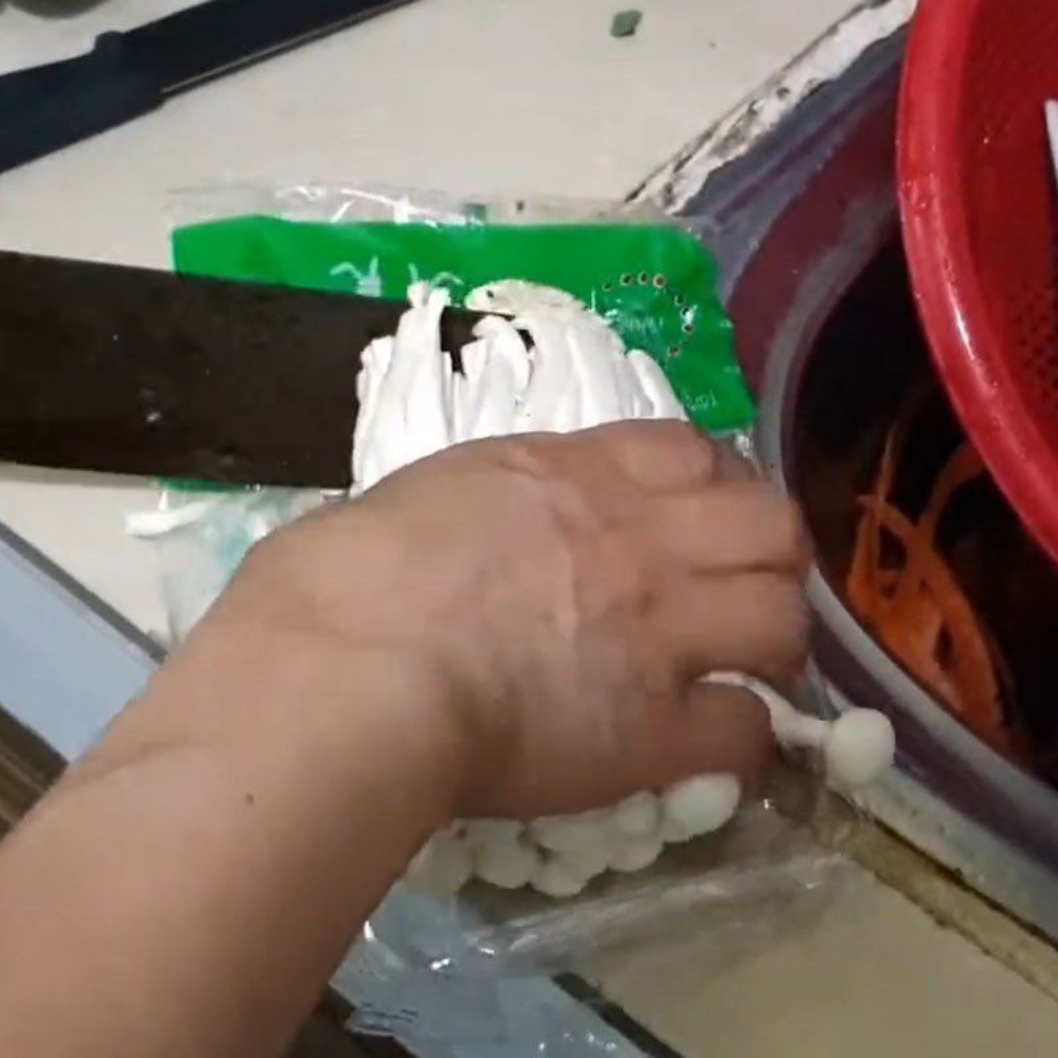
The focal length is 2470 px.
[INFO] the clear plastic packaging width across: 13.4 cm.
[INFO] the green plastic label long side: 13.3 cm.
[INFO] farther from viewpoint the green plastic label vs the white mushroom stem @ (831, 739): The green plastic label.
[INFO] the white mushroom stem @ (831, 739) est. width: 1.1 cm.
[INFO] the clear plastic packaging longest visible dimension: 19.0 cm.
